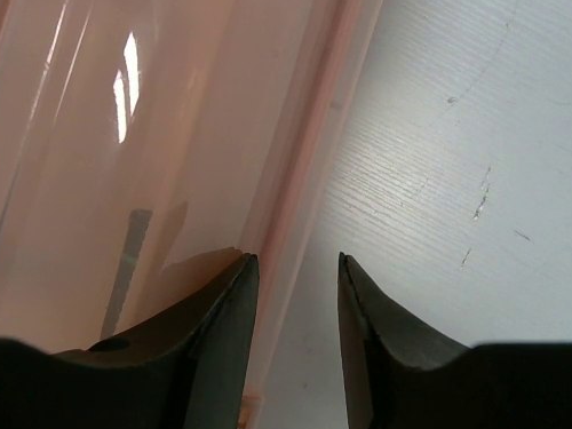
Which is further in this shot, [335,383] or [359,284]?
[335,383]

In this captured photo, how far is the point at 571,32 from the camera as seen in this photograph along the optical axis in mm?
269

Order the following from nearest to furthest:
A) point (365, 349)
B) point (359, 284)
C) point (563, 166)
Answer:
point (365, 349) < point (359, 284) < point (563, 166)

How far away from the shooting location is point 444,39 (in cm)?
28.0

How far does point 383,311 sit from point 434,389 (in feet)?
0.16

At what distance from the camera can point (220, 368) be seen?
9.7 centimetres

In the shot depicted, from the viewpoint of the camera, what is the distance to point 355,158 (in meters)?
0.28

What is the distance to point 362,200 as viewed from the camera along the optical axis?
0.933 feet

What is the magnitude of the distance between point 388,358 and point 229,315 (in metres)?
0.05

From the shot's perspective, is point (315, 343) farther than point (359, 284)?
Yes

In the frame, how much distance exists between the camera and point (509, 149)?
0.27m

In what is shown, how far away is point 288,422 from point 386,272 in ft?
0.38

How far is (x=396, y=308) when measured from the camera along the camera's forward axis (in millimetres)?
96

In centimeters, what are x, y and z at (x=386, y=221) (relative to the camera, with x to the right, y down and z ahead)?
(6.4, 0.4, 28.2)

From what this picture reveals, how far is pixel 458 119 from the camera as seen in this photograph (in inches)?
10.93

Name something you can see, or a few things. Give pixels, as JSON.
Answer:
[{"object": "dim dark strip", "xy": [126, 265]}]

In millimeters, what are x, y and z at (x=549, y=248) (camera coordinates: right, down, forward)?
(165, 22, 269)

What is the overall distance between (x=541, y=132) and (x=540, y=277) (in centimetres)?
9.1
